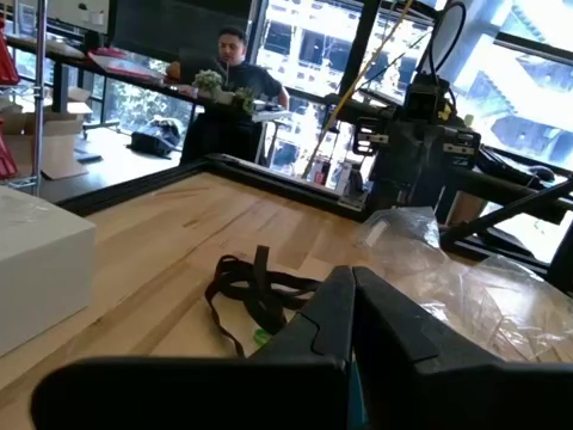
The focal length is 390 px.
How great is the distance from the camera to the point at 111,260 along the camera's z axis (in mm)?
450

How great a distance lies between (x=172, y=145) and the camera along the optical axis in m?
3.899

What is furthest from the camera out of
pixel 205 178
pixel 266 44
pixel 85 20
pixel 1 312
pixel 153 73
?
pixel 266 44

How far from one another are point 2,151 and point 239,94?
1.185 meters

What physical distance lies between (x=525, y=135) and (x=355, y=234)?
278.5 centimetres

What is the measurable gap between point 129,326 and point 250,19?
2.917m

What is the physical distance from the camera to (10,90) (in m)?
1.534

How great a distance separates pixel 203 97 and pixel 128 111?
75.39 inches

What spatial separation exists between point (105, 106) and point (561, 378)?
14.760ft

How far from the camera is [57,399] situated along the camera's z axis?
3.9cm

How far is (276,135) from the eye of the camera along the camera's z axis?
10.273 ft

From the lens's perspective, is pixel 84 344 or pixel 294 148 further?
pixel 294 148

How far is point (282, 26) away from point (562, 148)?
235.9 centimetres

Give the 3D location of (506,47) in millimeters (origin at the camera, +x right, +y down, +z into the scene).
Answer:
(1599, -1220, 2675)

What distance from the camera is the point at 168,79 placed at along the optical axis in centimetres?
258.0

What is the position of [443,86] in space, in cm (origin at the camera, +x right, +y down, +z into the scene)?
(24.1, -19.7, 57.4)

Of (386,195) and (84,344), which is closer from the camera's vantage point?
(84,344)

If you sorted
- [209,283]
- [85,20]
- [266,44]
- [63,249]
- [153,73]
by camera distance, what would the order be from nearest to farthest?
[63,249] → [209,283] → [153,73] → [85,20] → [266,44]

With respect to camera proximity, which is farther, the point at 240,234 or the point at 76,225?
the point at 240,234

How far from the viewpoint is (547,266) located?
0.738 m

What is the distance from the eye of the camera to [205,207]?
0.656m

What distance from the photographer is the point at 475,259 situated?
0.742 metres

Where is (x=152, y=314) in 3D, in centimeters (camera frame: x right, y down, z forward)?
(-12.7, 9.5, 37.9)
